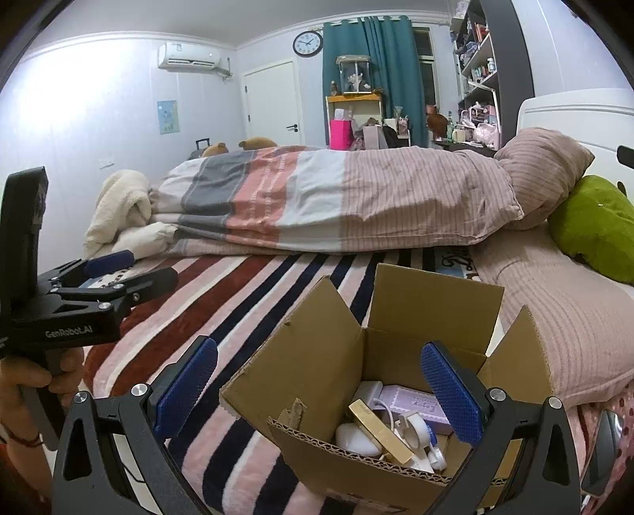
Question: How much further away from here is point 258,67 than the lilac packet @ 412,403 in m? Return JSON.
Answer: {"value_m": 2.25}

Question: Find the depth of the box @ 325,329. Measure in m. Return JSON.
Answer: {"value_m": 0.20}

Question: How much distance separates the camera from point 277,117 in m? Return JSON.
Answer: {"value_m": 2.83}

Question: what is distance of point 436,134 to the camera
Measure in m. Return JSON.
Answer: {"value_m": 1.87}

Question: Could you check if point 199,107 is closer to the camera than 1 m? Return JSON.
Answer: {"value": false}

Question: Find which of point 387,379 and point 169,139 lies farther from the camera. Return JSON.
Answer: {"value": "point 169,139"}

